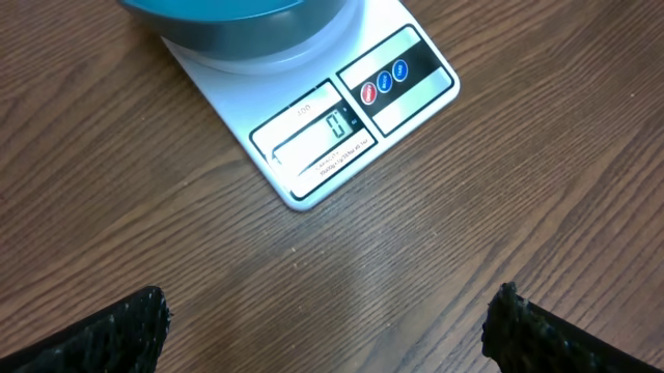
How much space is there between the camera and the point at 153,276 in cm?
22.0

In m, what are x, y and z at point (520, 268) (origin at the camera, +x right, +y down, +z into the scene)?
(0.129, 0.057, 0.232)

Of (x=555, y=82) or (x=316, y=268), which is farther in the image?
(x=555, y=82)

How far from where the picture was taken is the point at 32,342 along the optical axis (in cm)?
21.0

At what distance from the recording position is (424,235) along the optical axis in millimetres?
233

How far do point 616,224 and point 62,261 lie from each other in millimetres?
384

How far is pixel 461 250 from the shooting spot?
0.233m

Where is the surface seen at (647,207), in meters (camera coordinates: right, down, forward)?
(0.230, 0.015, 0.245)

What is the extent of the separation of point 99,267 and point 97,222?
30 mm

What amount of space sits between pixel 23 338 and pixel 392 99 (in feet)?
0.927

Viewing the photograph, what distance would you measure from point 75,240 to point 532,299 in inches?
12.25

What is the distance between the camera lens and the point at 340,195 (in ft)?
0.774

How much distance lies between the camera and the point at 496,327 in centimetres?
9.6

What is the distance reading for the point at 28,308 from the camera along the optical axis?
213mm

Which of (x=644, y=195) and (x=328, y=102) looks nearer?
(x=328, y=102)

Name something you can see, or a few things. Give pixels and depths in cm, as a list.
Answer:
- scale [358, 115]: 22.8 cm

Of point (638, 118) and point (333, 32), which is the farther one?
point (638, 118)

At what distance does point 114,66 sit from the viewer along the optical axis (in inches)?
9.67
